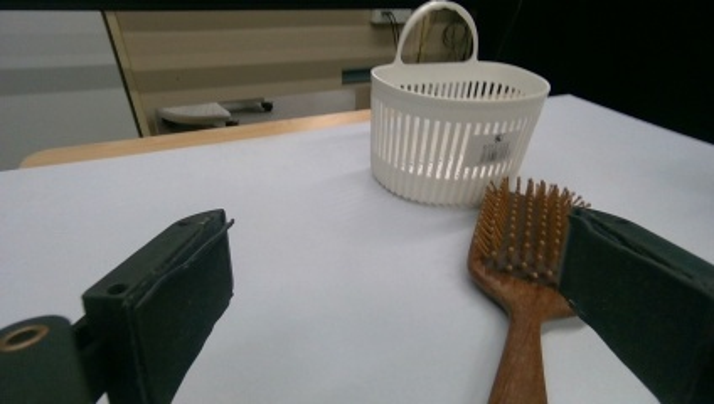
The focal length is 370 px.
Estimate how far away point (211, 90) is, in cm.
136.9
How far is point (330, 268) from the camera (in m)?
0.261
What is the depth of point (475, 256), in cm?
25.1
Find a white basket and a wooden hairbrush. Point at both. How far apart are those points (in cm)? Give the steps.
White basket: at (455, 110), depth ≈ 27.7 cm
Wooden hairbrush: at (521, 226), depth ≈ 27.1 cm
Offset across the image ≈ 10.0 cm
Depth offset = 27.7 - 27.1 = 0.6 cm
Straight-line distance = √(offset across the image² + depth offset²) = √(10.0² + 0.6²) = 10.0 cm
